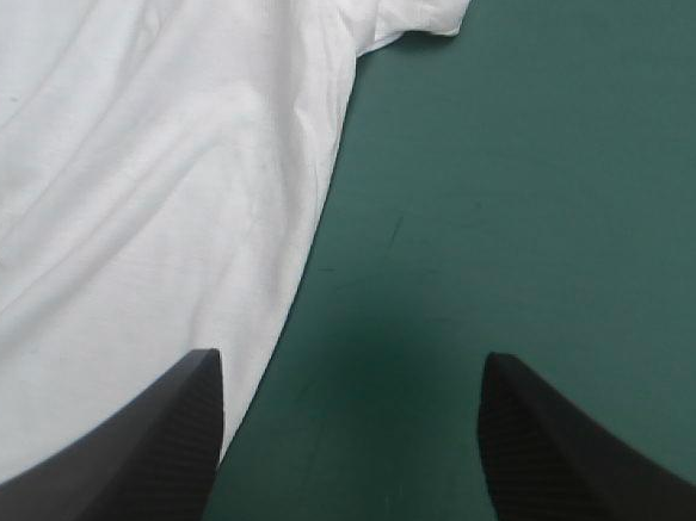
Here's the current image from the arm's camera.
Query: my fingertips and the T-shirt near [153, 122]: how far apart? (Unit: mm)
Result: Distance is 186 millimetres.
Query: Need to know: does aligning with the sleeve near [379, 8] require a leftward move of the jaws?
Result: no
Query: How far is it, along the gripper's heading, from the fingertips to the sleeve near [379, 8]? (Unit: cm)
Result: Around 16.7 centimetres to go.
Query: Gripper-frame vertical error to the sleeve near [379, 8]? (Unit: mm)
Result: The up/down offset of the sleeve near [379, 8] from the tool axis, in the tool frame, is 76 millimetres up.
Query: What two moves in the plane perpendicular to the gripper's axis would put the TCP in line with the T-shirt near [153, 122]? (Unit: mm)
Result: Move the gripper 87 millimetres left and 28 millimetres up.
